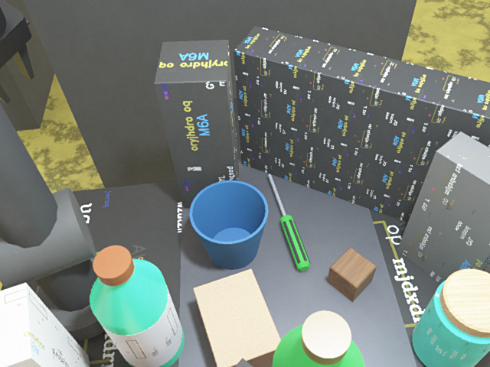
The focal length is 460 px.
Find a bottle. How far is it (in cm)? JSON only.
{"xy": [135, 309], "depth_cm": 38.5}
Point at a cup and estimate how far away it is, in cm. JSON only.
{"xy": [230, 222], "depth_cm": 58.0}
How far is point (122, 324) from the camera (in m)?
0.387
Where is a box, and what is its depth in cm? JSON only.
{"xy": [237, 321], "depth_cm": 46.3}
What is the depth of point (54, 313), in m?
0.489
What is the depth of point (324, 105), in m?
0.510
